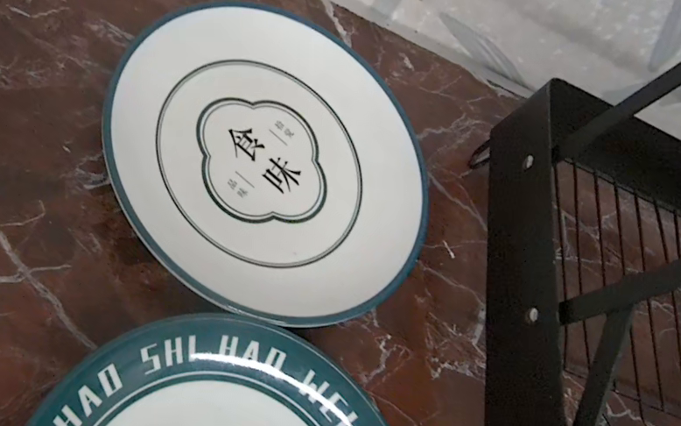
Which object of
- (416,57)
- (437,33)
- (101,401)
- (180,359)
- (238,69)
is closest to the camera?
(101,401)

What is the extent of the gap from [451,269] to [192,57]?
0.206 metres

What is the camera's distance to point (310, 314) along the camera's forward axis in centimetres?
30.9

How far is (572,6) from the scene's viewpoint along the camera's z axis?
496 mm

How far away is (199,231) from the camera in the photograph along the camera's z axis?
0.310 m

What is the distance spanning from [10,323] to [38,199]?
0.064m

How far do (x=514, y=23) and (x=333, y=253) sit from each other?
26.6cm

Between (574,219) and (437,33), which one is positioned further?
(437,33)

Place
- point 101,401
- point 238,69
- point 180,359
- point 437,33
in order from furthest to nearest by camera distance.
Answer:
1. point 437,33
2. point 238,69
3. point 180,359
4. point 101,401

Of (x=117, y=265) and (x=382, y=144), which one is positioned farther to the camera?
(x=382, y=144)

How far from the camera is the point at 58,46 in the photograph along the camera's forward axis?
12.73 inches

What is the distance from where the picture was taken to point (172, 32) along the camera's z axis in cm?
34.3

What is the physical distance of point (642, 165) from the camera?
18.13 inches

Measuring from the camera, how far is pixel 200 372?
0.275 meters

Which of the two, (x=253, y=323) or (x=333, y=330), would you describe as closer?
(x=253, y=323)

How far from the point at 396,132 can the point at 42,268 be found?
23.3 centimetres

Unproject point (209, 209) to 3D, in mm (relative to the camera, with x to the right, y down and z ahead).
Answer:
(-75, -1, 321)

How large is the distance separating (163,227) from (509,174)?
221 mm

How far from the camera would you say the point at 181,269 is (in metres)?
0.280

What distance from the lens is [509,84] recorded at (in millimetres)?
531

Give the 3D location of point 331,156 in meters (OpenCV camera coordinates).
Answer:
(-0.010, -0.033, 0.382)

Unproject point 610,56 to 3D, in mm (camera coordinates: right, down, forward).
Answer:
(204, -115, 529)

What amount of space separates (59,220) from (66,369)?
0.073 m
